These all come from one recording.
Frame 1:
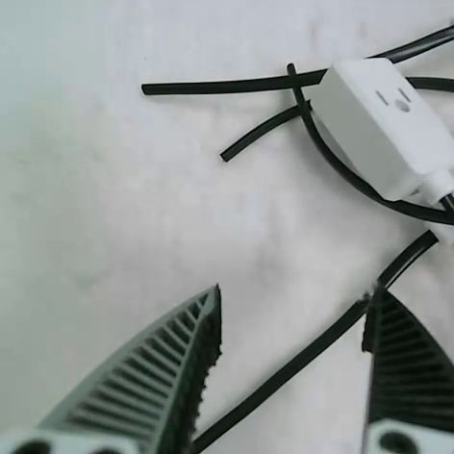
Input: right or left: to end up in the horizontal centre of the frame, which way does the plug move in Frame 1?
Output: Left
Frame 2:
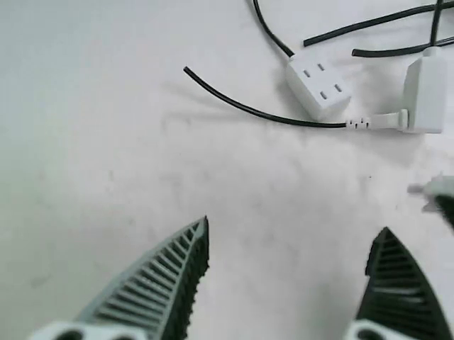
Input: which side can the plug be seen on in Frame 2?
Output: Right
